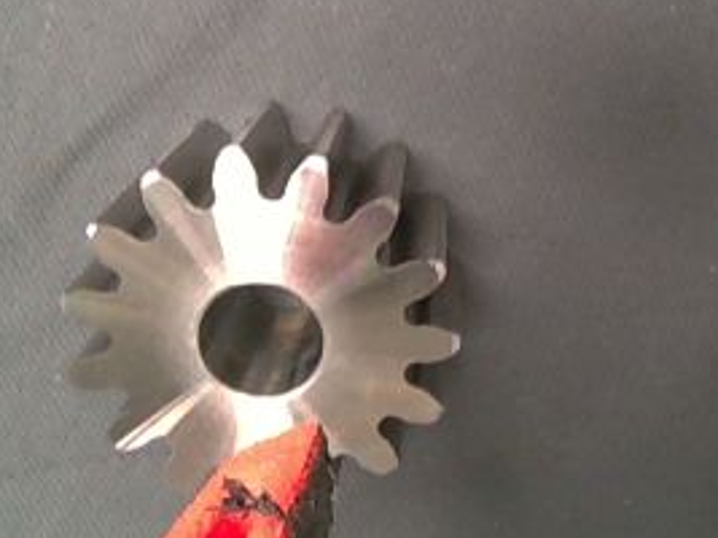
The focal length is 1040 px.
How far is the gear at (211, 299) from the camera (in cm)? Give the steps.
Real span: about 4.6 cm
Endpoints: (68, 311), (441, 281)
Apparent span = sqrt((441 - 68)^2 + (311 - 281)^2) = 374 px
Distance = focal length * real span / apparent span = 1040 * 4.6 / 374 = 12.8 cm
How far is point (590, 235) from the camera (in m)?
0.159
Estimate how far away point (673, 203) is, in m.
0.158
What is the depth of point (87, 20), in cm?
14.5
